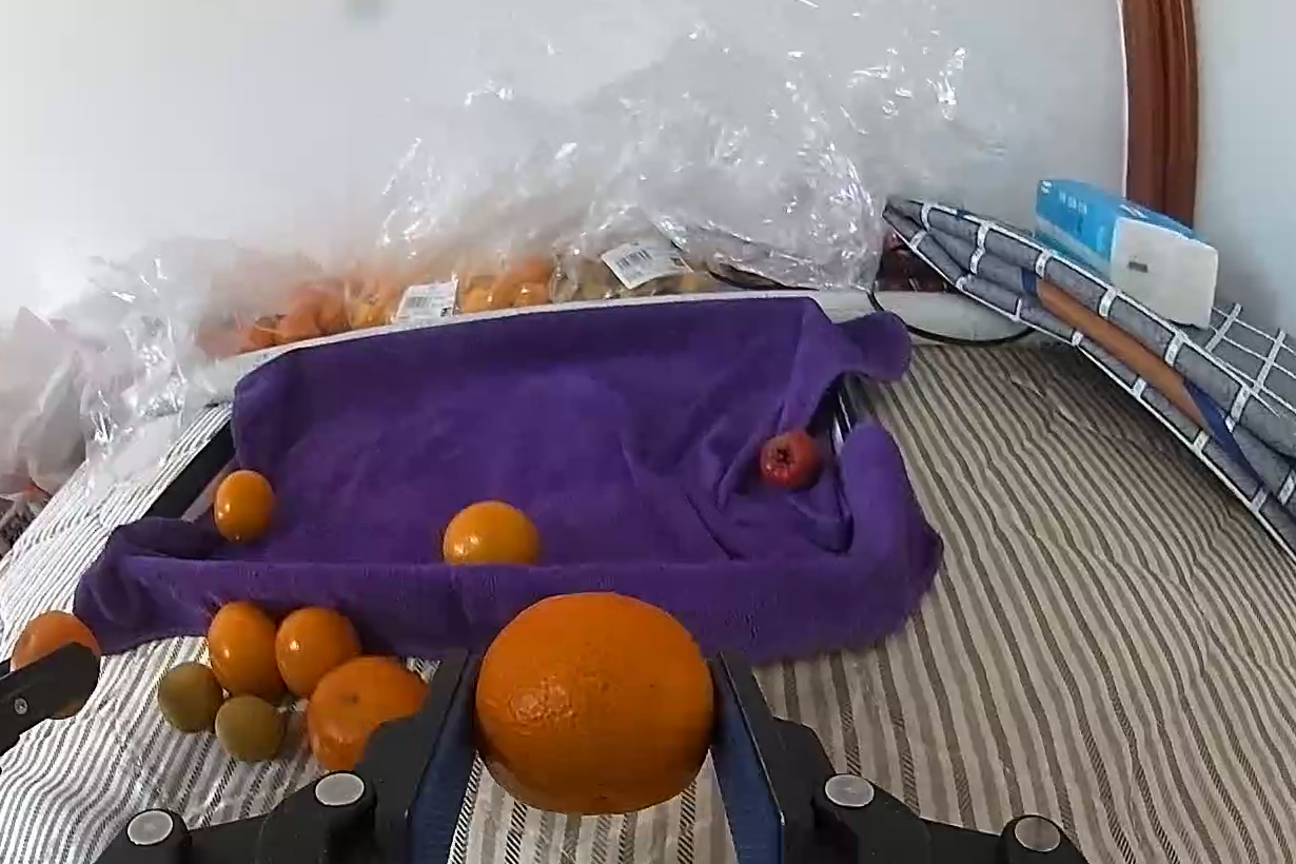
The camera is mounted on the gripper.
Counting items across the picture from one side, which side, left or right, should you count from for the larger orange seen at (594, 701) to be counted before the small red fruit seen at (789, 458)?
Left

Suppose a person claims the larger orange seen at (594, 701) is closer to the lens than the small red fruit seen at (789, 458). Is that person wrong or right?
Right

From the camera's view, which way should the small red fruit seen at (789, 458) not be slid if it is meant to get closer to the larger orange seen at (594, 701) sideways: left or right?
Right

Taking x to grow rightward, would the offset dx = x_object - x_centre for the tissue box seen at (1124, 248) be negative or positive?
Positive

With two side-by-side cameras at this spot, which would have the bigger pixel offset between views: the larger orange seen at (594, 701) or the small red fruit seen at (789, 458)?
The larger orange

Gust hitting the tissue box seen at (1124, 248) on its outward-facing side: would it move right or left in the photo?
Left

